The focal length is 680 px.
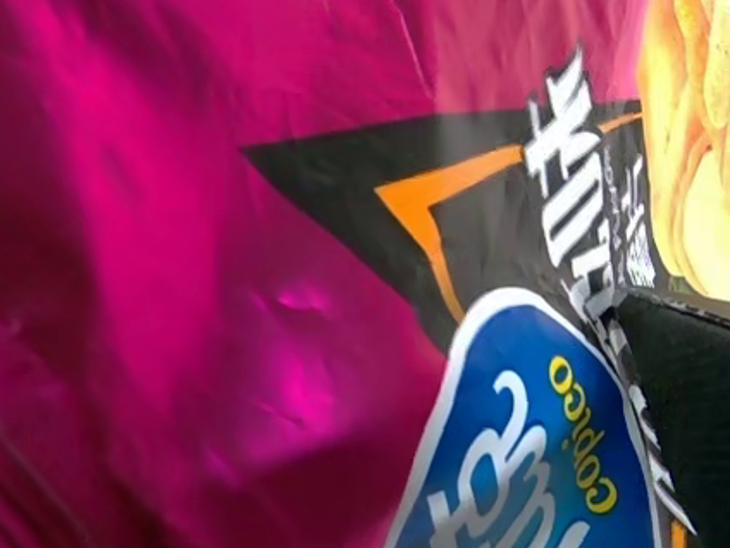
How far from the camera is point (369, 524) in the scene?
0.230 feet

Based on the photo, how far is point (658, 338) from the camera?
9.5 centimetres

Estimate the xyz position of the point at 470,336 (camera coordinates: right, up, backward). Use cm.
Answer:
(1.2, -0.7, -8.1)

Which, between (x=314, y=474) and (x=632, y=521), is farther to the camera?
(x=632, y=521)

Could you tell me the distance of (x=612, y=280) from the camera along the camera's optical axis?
0.11 m

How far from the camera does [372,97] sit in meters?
0.07

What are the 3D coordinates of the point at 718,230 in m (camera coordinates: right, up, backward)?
(0.071, 0.009, -0.144)

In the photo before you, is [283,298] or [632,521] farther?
[632,521]

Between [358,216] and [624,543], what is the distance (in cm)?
5.8

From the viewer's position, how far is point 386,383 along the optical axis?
73 millimetres

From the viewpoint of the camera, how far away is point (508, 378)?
84 mm

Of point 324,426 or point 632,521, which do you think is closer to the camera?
point 324,426

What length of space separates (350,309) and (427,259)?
1.2cm

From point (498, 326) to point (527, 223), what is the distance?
17 millimetres

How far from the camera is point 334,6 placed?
0.07 metres

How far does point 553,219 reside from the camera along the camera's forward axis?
0.10 m

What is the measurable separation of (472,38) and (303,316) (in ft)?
0.14
